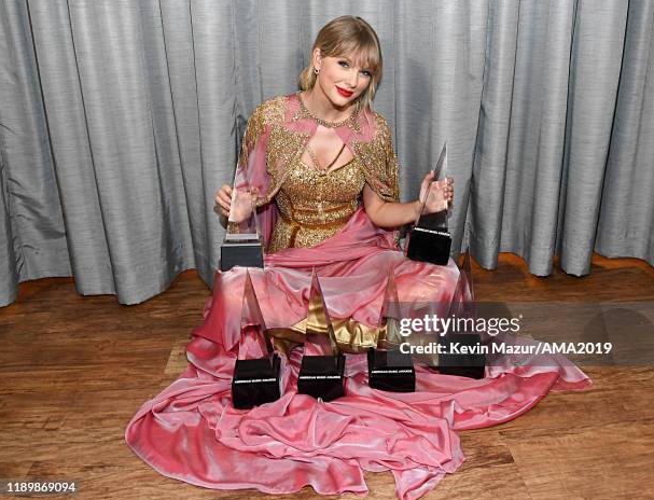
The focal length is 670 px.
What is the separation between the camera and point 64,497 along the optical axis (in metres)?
1.55

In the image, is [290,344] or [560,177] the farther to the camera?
[560,177]

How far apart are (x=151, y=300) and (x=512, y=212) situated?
4.68ft

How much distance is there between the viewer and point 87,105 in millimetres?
2186

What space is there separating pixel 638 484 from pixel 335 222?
1.08 metres

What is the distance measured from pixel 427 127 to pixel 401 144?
0.14 meters

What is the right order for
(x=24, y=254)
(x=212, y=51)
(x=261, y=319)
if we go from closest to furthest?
(x=261, y=319) < (x=212, y=51) < (x=24, y=254)

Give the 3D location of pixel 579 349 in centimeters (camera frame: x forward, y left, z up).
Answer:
(210, -80, -31)

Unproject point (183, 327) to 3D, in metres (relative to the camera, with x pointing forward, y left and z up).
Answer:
(2.27, 0.49, -0.26)

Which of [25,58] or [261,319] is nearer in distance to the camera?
[261,319]

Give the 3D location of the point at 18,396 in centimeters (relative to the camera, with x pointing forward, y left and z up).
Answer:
(193, 89, -42)

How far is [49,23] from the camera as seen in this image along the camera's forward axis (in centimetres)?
214

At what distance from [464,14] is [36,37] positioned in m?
1.39

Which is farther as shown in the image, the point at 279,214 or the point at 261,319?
the point at 279,214

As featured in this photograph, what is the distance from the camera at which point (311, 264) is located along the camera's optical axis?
2.03 meters

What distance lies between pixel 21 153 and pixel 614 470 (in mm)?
2144

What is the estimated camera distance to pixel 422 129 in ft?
7.78

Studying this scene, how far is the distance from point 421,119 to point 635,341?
3.36ft

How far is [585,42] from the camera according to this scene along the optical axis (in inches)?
88.1

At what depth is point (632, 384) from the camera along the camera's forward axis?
1922 millimetres

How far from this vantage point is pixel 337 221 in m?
2.09

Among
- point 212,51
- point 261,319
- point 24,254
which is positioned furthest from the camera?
point 24,254

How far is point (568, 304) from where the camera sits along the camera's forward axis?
236cm
